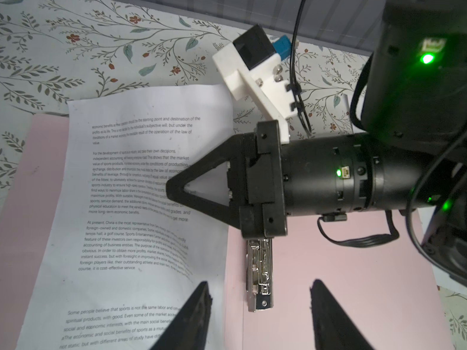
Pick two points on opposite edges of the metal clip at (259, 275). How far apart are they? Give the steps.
Physical size ≈ 3.0 cm
Opposite edges: (246, 275), (272, 275)
Apparent size = 272 - 246 = 26 px
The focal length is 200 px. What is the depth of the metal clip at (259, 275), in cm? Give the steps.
Depth = focal length * physical size / apparent size = 200 * 3.0 / 26 = 23.1 cm
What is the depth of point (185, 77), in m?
0.319
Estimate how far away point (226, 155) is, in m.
0.152
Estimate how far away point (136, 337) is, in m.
0.203
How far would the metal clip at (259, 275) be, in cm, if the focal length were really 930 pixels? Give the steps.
Depth = focal length * physical size / apparent size = 930 * 3.0 / 26 = 107.3 cm
